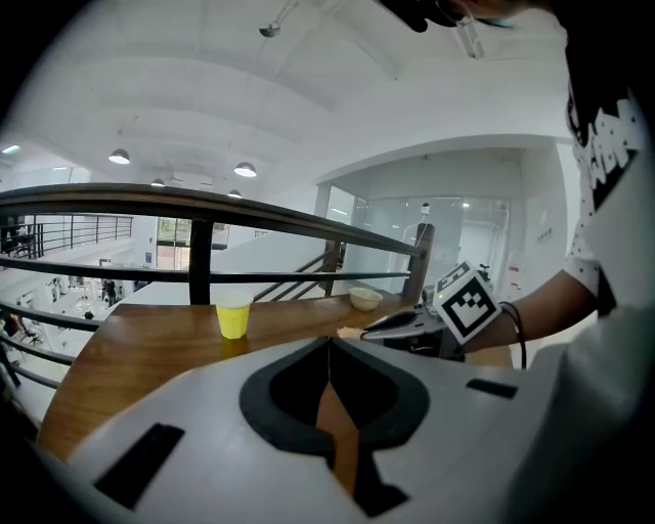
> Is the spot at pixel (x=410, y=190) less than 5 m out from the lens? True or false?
true
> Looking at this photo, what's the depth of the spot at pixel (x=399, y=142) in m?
1.49
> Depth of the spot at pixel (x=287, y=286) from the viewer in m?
2.23
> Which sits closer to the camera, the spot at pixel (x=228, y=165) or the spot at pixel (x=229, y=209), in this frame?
spot at pixel (x=229, y=209)
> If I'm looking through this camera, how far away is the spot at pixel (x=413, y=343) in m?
0.18
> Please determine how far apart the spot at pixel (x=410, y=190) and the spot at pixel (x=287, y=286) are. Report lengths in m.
3.31
